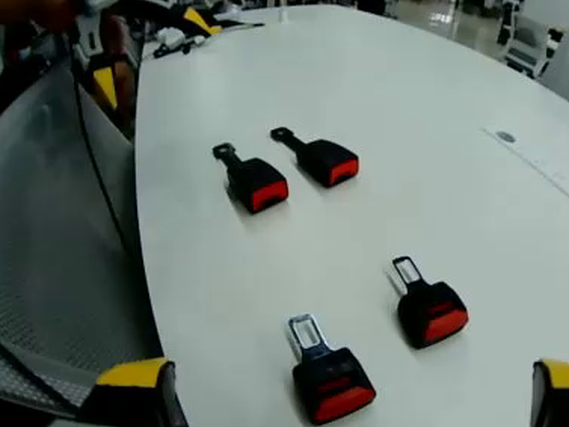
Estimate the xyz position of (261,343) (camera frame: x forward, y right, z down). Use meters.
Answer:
(0.244, -0.021, 0.104)

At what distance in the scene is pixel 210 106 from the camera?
56.8cm

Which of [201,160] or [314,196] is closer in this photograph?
[314,196]

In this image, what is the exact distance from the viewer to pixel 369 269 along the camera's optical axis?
289 millimetres

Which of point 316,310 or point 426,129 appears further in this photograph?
point 426,129

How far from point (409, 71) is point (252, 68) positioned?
0.389 metres

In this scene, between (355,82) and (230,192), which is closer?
(230,192)

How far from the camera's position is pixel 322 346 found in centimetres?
23.5

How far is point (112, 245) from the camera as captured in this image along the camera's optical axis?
0.329 metres

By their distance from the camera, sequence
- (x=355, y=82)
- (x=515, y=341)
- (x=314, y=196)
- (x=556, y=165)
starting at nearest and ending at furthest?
1. (x=515, y=341)
2. (x=314, y=196)
3. (x=556, y=165)
4. (x=355, y=82)

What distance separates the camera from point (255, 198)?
0.337 m

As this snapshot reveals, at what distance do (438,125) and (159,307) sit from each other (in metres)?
0.499

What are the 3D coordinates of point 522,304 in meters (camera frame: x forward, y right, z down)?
(0.241, 0.232, 0.089)

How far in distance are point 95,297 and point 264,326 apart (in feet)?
0.513

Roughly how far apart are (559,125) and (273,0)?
4.674 metres

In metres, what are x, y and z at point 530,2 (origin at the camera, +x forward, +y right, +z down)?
(3.220, 3.843, -3.653)

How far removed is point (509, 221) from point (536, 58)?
9.438ft

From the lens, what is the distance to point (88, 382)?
17.1 centimetres

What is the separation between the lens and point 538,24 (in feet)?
6.174

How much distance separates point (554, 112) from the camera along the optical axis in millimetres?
597

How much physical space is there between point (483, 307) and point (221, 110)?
0.506 m

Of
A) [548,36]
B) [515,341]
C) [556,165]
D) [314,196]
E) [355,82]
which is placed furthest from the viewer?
[548,36]

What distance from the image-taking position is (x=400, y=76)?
0.674m
